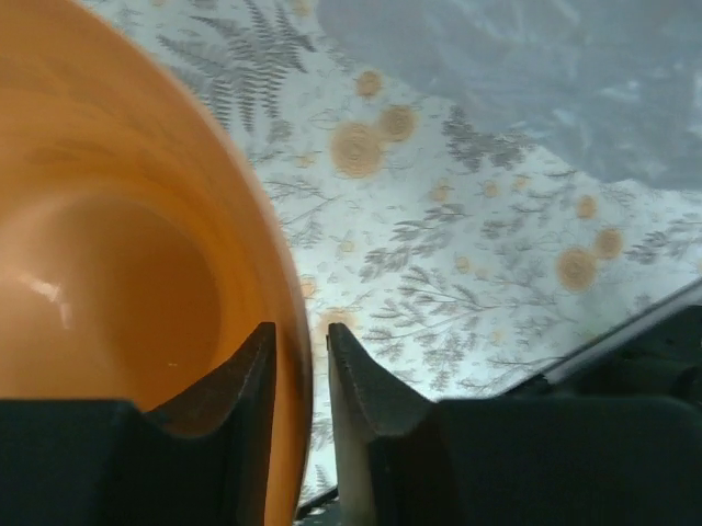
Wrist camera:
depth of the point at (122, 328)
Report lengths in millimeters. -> about 207mm
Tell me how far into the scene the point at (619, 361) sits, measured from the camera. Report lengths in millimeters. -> about 423mm
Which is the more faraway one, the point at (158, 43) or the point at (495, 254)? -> the point at (495, 254)
